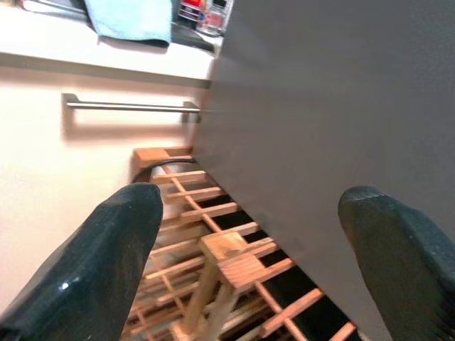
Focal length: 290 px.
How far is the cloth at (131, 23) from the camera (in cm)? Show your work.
Actual size ≈ 10.5 cm
Endpoints: (91, 23), (170, 23)
Apparent size = 170 − 91 = 79 px
Distance = focal length × actual size ÷ apparent size = 290 × 10.5 ÷ 79 = 38.5 cm
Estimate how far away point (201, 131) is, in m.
0.49
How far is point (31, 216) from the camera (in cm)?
43.8
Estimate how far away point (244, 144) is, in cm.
41.2
